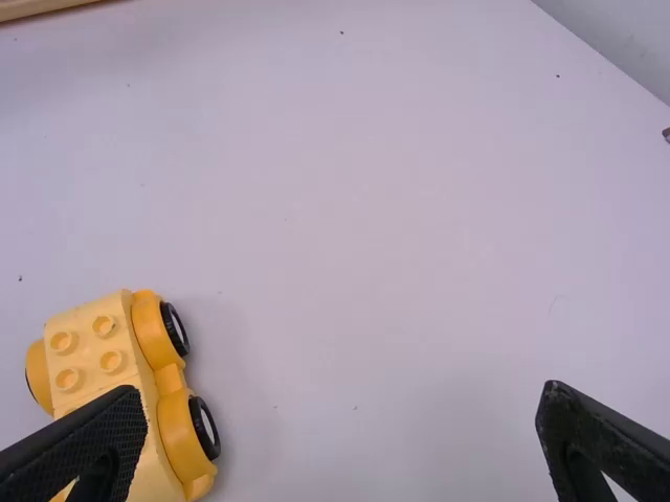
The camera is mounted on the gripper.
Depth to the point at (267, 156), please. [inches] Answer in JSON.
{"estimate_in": 10.5}
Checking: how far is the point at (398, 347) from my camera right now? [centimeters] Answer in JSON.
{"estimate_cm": 20.4}
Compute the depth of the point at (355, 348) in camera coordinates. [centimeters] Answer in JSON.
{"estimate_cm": 20.3}
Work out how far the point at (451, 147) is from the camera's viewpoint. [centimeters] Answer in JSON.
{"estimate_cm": 27.4}
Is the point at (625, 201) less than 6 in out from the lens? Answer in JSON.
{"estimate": false}
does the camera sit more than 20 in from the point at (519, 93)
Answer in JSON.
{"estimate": false}
